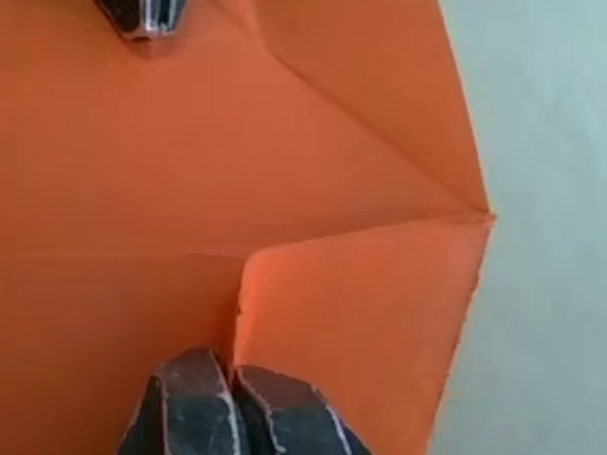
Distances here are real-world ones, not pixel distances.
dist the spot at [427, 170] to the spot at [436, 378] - 3.9cm
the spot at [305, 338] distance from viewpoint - 11.7cm
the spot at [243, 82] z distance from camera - 14.3cm
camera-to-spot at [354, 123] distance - 15.0cm
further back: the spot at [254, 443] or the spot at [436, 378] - the spot at [436, 378]
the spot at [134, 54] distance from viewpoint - 13.7cm
